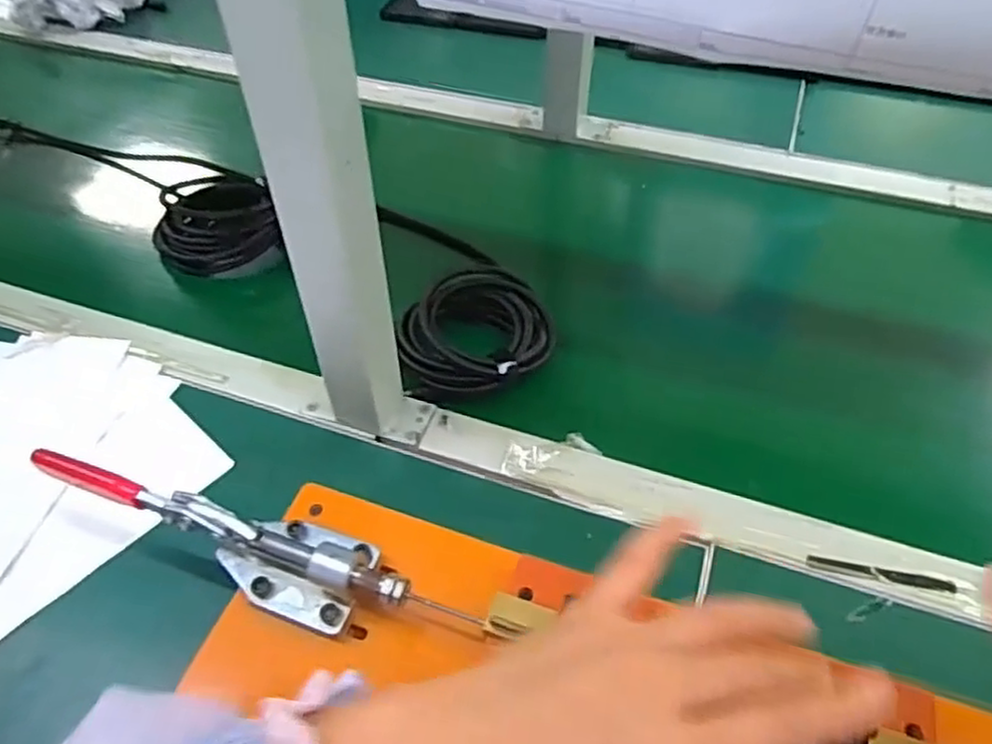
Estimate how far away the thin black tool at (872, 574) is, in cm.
45.4
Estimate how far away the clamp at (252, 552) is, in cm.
37.5
